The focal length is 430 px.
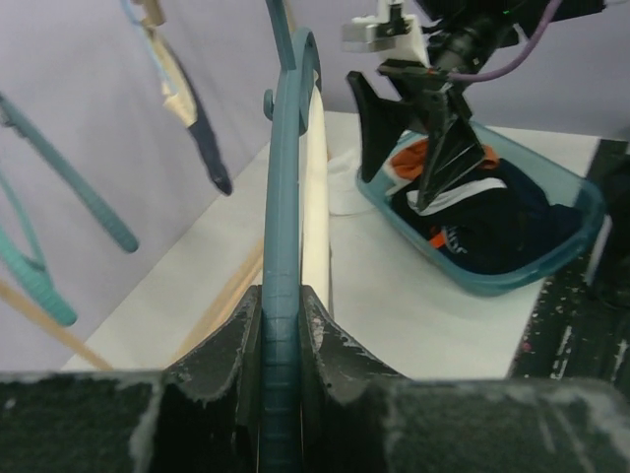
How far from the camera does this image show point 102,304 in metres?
0.832

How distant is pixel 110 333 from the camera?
801 mm

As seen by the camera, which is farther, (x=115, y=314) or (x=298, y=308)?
(x=115, y=314)

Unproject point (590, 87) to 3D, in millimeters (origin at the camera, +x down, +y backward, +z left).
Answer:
(-274, -811, -503)

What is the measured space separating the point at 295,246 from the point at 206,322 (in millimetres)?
651

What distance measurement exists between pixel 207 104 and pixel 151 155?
0.179m

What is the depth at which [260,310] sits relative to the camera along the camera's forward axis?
0.373ft

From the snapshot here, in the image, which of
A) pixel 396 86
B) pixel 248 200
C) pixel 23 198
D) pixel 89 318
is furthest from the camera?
pixel 248 200

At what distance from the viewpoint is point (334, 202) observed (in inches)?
33.64

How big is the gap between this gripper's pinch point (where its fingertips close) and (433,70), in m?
0.300

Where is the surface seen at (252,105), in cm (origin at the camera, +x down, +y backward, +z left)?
(-32.2, -104.3, 15.6)

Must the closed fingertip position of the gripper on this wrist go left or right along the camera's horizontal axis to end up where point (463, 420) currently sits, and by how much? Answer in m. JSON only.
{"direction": "right", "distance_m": 0.023}

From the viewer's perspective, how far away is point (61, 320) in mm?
310

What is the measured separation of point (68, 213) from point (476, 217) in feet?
2.242

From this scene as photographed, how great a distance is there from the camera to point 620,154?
78.0 cm

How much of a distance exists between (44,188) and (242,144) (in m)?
0.477

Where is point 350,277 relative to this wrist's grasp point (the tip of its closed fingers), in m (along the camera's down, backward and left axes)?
(0.052, -0.594, -0.073)

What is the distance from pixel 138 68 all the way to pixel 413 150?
53.2 centimetres

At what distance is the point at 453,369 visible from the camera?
597mm

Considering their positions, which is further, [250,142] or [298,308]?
[250,142]

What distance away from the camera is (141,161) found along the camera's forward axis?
2.719ft

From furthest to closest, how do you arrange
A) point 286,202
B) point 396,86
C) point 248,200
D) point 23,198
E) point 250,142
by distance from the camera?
point 250,142, point 248,200, point 23,198, point 396,86, point 286,202

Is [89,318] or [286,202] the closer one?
[286,202]

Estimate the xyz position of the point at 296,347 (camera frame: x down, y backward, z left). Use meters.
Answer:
(0.023, -0.089, 0.004)

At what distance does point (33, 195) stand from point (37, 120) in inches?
4.85

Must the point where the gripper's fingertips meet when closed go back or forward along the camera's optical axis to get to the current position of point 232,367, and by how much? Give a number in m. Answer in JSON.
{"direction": "back", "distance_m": 0.072}

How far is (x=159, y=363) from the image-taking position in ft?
2.385
